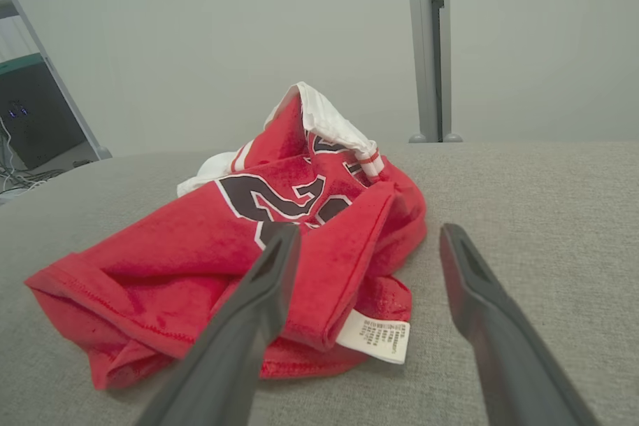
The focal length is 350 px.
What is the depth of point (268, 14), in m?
0.677
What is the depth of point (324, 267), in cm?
15.5
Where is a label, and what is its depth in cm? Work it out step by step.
Pixel: (375, 334)
Endpoints: (369, 354), (377, 319)
Apparent size = √((377 − 369)² + (354 − 319)²) = 36 px
Actual size ≈ 1.6 cm
Depth = focal length × actual size ÷ apparent size = 350 × 1.6 ÷ 36 = 15.6 cm
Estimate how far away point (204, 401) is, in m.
0.055
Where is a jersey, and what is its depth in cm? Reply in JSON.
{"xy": [251, 230], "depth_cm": 19.4}
